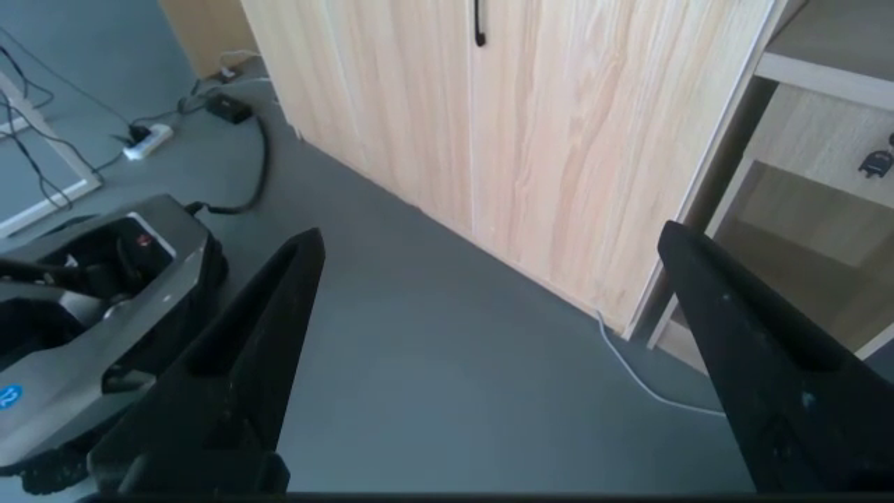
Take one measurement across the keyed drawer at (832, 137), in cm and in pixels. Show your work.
Real size ≈ 10.3 cm
Edges: (818, 182), (844, 101)
Size in the image = sqrt((844 - 818)^2 + (182 - 101)^2) = 85 px
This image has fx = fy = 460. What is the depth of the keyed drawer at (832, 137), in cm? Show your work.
Depth = focal length * real size / size in the image = 460 * 10.3 / 85 = 55.7 cm
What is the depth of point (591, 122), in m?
0.736
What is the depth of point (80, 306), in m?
0.956
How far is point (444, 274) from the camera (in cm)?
115.0
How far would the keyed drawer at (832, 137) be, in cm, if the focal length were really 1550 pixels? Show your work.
Depth = focal length * real size / size in the image = 1550 * 10.3 / 85 = 187.8 cm
